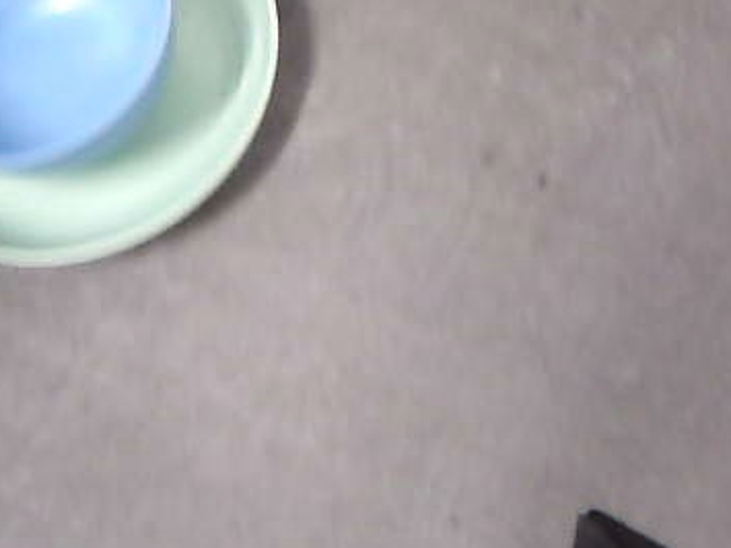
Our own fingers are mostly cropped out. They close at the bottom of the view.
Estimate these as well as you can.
> Robot: what's my move to the blue bowl at pixel (x=21, y=13) in my own frame, on all axes?
Left 3.9 in; up 1.9 in; forward 13.9 in.
> How far from the tips of my gripper is the plate at pixel (x=62, y=215)?
12.6 in.
